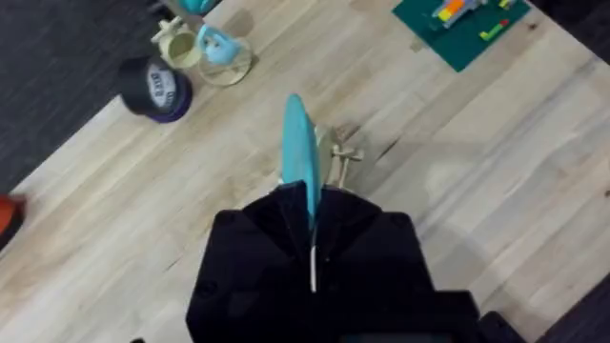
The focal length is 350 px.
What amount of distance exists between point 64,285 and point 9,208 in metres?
0.17

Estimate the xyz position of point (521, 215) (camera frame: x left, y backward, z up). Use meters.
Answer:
(-0.322, -0.527, -0.075)

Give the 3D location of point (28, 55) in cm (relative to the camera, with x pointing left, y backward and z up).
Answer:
(143.7, -177.8, 56.7)

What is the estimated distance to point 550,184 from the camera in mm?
529

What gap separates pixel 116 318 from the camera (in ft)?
1.92

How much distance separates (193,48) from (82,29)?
5.342 feet

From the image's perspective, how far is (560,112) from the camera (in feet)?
1.78

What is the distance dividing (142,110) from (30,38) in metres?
1.78

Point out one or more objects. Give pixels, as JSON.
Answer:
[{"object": "turquoise-blue plate", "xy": [297, 143]}]

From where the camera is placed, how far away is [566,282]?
19.90 inches

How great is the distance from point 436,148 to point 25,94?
2.04 metres

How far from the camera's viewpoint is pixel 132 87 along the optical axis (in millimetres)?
543

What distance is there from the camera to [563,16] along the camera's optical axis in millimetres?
1353

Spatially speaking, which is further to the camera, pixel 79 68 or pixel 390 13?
pixel 79 68

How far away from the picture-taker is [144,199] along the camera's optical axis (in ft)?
2.01

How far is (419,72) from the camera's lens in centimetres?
58.4

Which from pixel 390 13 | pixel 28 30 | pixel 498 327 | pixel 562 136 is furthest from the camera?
pixel 28 30

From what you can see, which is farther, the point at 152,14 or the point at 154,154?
the point at 152,14
